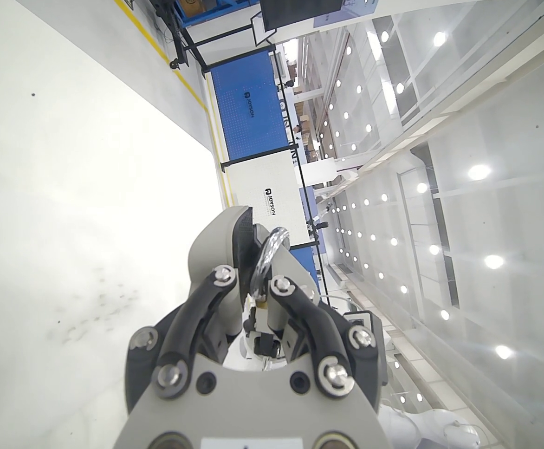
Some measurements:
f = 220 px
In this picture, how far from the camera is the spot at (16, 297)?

15.1 centimetres

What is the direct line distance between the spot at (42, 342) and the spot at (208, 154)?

64.1 centimetres

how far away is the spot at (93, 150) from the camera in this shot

25.7 centimetres

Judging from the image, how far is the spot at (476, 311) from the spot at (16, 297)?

908.4 centimetres

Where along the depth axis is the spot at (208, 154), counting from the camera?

71.4 centimetres

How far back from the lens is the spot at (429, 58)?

622.1 centimetres

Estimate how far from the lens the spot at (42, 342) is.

16.3 centimetres

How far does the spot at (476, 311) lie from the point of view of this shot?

632.7 centimetres

